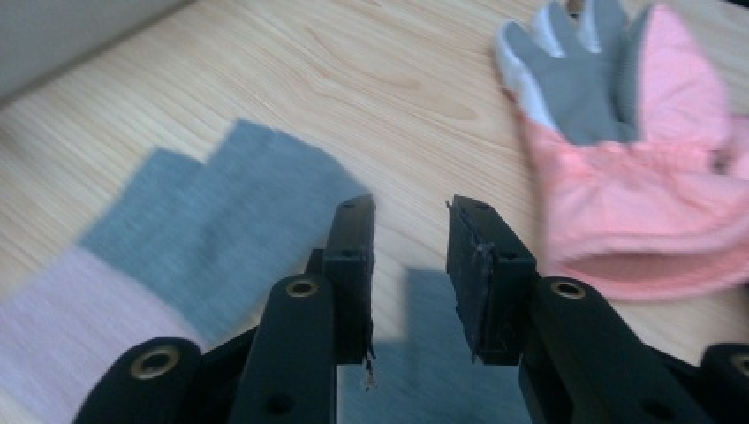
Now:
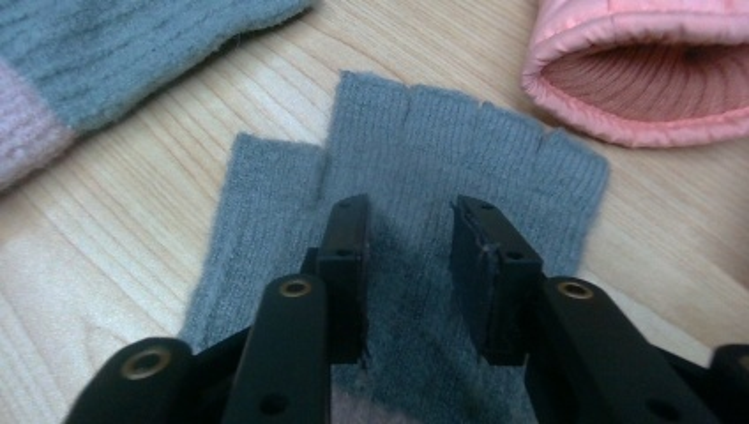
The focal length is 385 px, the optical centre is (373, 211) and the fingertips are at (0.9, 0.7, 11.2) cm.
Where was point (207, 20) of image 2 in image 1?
[297, 234]
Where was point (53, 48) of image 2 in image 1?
[190, 279]
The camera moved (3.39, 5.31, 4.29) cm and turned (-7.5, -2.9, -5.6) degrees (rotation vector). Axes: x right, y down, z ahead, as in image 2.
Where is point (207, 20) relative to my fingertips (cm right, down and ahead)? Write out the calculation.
In image 1: (297, 234)
Lens distortion: small
With the camera's turn undone = (297, 234) rotated by (7.5, 2.9, 5.6) degrees = (318, 177)
Shift in y = 177 - 20 = 157 px
Pixels from centre = 177 - 211 = -34 px
Depth = (focal length * move down - pixels from centre * move ahead) / shift = (385 * 5.31 - (-34) * 4.29) / 157 = (2044.35 - (-145.86)) / 157 = 2190.21 / 157 = 14.0 cm
Right of the camera ≈ -6.1 cm
Down from the camera ≈ -7.1 cm
From the fingertips = (right, down, depth) - fingertips = (-6.1, -7.1, 14.0) - (0.9, 0.7, 11.2) = (-7.0, -7.8, 2.8) cm
Would closing now pinch that exact spot? no
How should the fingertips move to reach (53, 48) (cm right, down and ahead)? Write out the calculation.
In image 1: (190, 279)
Lens distortion: small
With the camera's turn undone = (190, 279) rotated by (7.5, 2.9, 5.6) degrees = (212, 211)
Shift in y = 211 - 48 = 163 px
Pixels from centre = 211 - 211 = 0 px
Depth = (focal length * move down - pixels from centre * move ahead) / shift = (385 * 5.31 - 0 * 4.29) / 163 = (2044.35 - 0) / 163 = 2044.35 / 163 = 12.5 cm
Right of the camera = (x - centre x) * depth / focal length = (53 - 373) * 12.5 / 385 = -10.4 cm
Down from the camera = (y - centre y) * depth / focal length = (48 - 211) * 12.5 / 385 = -5.3 cm
From the fingertips = (right, down, depth) - fingertips = (-10.4, -5.3, 12.5) - (0.9, 0.7, 11.2) = (-11.3, -6.0, 1.3) cm
Would closing now pinch that exact spot? no
